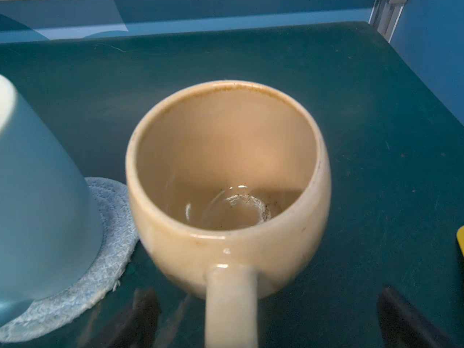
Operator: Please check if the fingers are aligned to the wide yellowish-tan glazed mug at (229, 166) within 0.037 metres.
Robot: yes
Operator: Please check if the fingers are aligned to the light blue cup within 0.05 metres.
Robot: no
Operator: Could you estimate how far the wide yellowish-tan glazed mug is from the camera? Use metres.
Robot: 0.172 metres
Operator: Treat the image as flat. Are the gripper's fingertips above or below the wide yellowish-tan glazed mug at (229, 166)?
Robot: below
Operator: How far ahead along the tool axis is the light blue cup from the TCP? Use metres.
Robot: 0.018 metres
